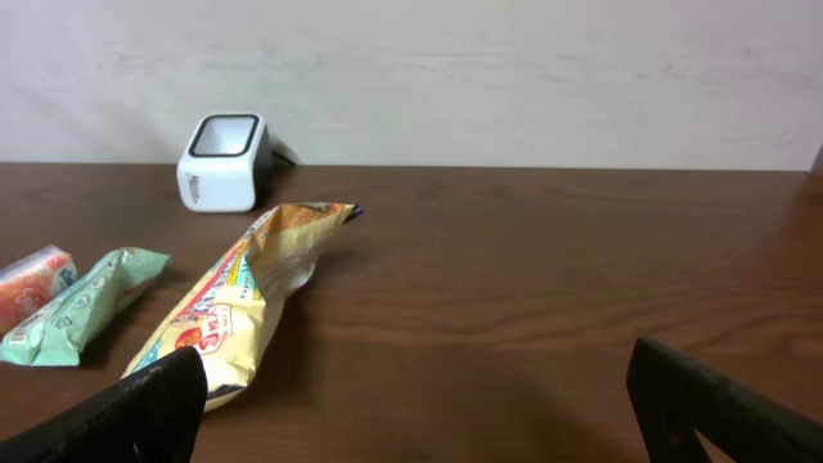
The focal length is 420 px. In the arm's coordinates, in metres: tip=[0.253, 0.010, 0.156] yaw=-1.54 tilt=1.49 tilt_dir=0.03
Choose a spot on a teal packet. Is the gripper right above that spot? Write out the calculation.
Teal packet: pixel (44, 342)
Where the gripper would land: below the image
Error right in the image ≈ -0.256 m
Error up in the image ≈ 0.143 m
Image right, in the arm's axes = (cos(yaw), sin(yaw)) = (cos(-1.54), sin(-1.54)) = (0.031, -1.000)
Image up, in the arm's axes = (-sin(yaw), cos(yaw)) = (1.000, 0.031)
Move = error right × image right + error up × image up = -0.256 × (0.031, -1.000) + 0.143 × (1.000, 0.031) = (0.135, 0.260) m
Goal = tip + move = (0.253, 0.010) + (0.135, 0.260) = (0.388, 0.270) m
Length of the move = √(0.135² + 0.260²) = 0.293 m
Lined up (within 0.02 m)? 0.293 ≥ 0.02, so no
